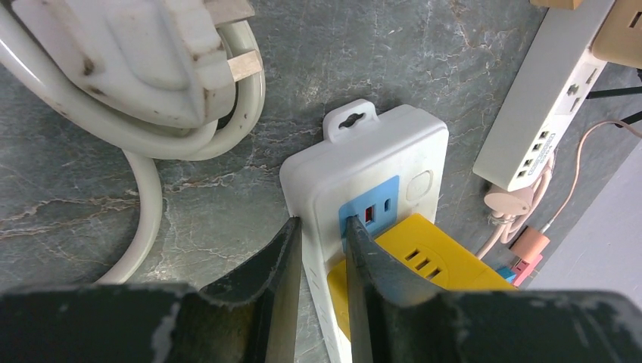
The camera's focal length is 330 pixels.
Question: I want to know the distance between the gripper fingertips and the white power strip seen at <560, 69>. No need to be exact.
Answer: around 178mm

